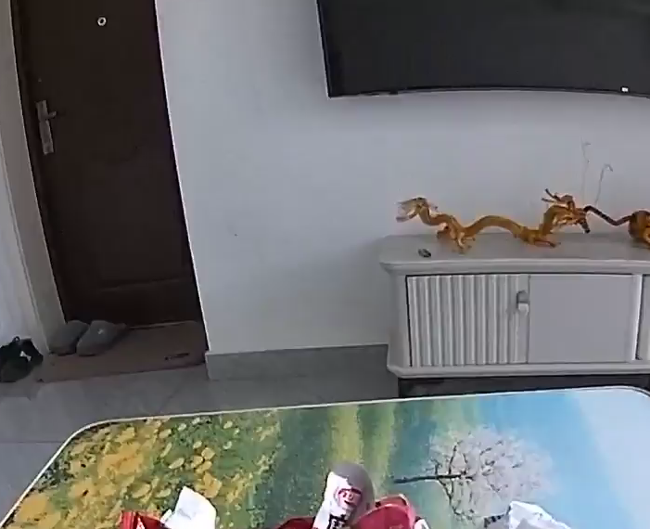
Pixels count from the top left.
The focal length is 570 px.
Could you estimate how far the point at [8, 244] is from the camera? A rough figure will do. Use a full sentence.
The point at [8, 244] sits 90 inches from the camera.
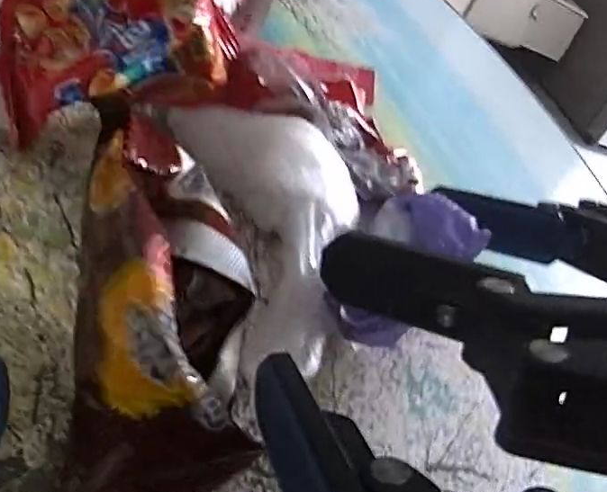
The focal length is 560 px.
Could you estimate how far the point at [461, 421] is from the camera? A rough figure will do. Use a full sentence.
The point at [461, 421] sits 7 inches from the camera.
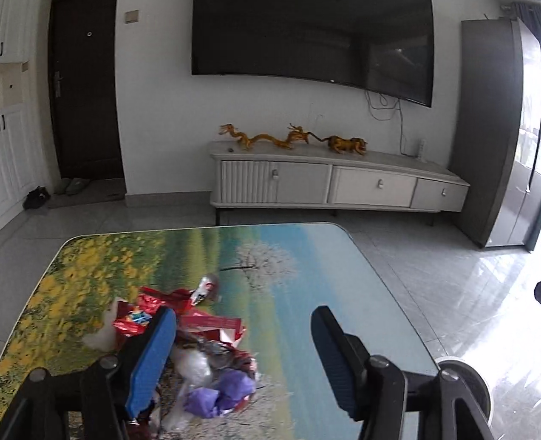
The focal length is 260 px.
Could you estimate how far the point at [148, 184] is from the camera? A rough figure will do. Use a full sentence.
The point at [148, 184] sits 61 inches from the camera.
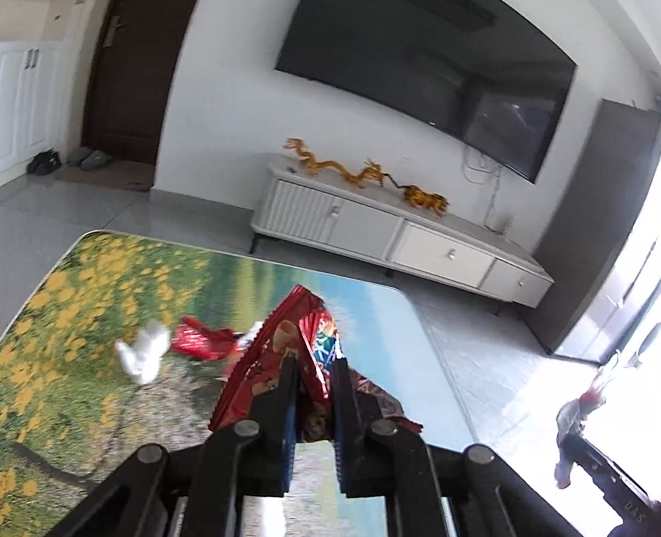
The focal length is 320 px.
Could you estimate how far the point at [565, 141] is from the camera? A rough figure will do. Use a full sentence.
The point at [565, 141] sits 60 inches from the camera.
